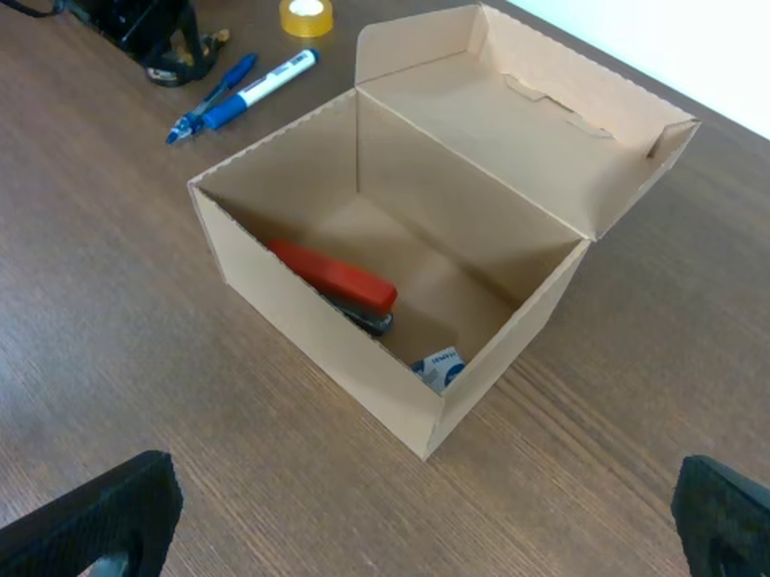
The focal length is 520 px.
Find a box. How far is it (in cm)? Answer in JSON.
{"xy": [459, 173], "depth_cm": 33.9}
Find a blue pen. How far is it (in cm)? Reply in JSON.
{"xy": [188, 125], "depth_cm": 45.0}
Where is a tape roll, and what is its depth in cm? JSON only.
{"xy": [307, 24], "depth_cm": 54.6}
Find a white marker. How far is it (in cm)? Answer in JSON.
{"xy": [260, 88], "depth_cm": 48.1}
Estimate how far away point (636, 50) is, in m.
0.579
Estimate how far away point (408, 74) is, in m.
0.384
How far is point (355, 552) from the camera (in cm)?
28.7
